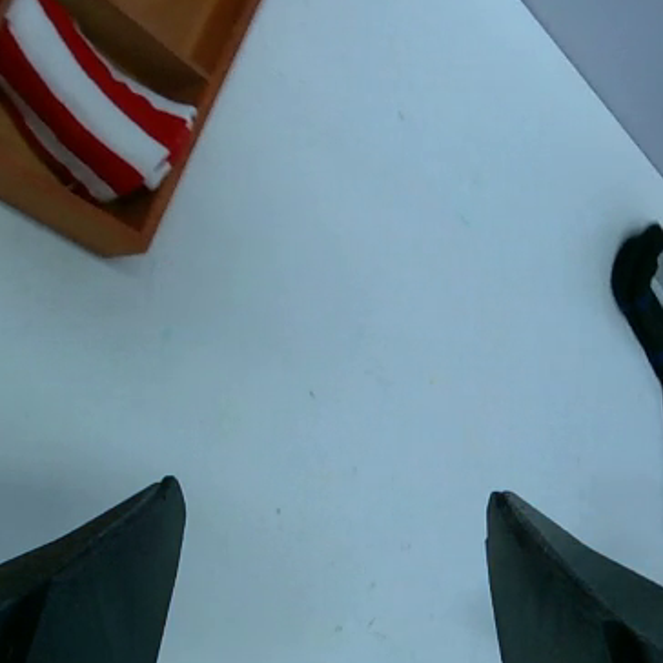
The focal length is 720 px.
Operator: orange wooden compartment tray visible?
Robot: yes
